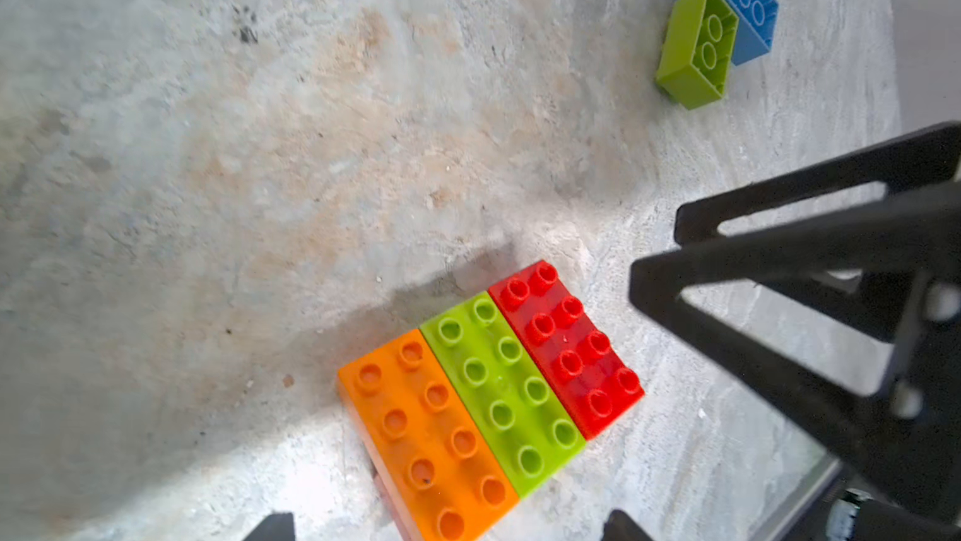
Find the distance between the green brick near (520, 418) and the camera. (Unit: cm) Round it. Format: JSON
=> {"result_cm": 14}
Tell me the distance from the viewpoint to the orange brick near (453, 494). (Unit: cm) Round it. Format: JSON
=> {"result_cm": 13}
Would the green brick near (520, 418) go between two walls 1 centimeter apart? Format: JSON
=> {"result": false}
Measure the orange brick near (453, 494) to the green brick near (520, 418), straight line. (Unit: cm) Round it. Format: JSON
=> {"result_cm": 3}
